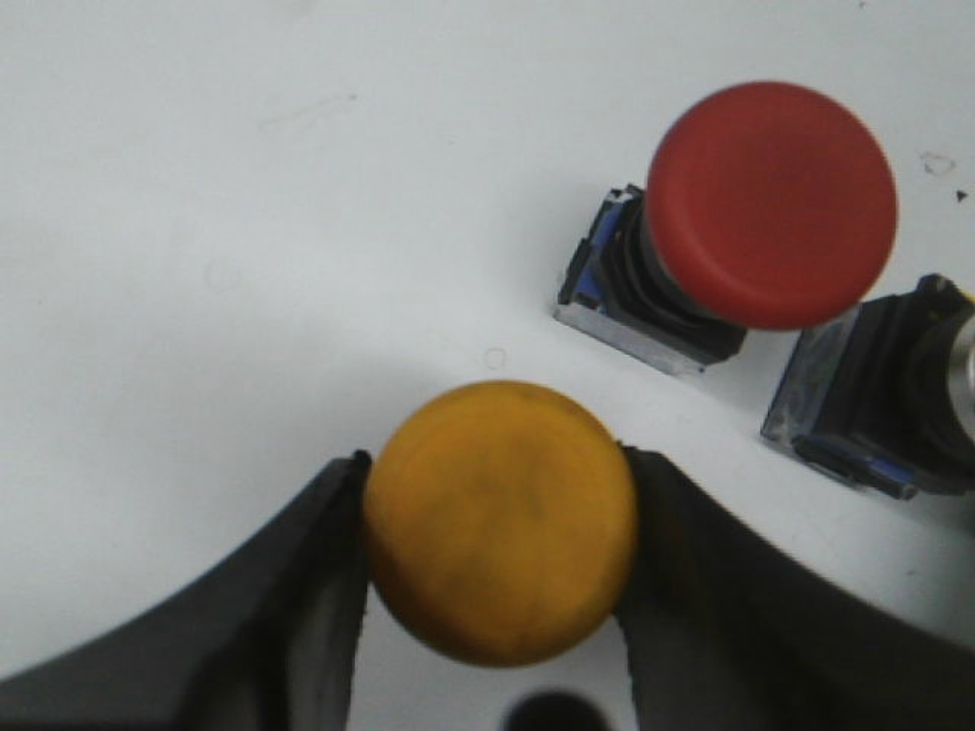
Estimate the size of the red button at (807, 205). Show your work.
Real span ≈ 3.7 cm
Opposite edges: (646, 205), (896, 205)
Span in the image = 896 − 646 = 250 px
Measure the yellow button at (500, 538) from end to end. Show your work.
Real span ≈ 3.9 cm
Opposite edges: (500, 383), (500, 666)
Span in the image = 666 − 383 = 283 px
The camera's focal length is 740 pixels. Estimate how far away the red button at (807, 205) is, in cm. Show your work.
Distance = focal length × real span ÷ span in the image = 740 × 3.7 ÷ 250 = 11.0 cm
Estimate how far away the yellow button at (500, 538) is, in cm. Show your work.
Distance = focal length × real span ÷ span in the image = 740 × 3.9 ÷ 283 = 10.2 cm
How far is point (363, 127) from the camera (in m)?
0.185
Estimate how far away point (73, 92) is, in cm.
18.0
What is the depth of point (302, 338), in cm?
17.6
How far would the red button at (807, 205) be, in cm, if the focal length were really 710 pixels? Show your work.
Distance = focal length × real span ÷ span in the image = 710 × 3.7 ÷ 250 = 10.5 cm
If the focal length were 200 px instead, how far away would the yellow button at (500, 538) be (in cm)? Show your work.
Distance = focal length × real span ÷ span in the image = 200 × 3.9 ÷ 283 = 2.8 cm
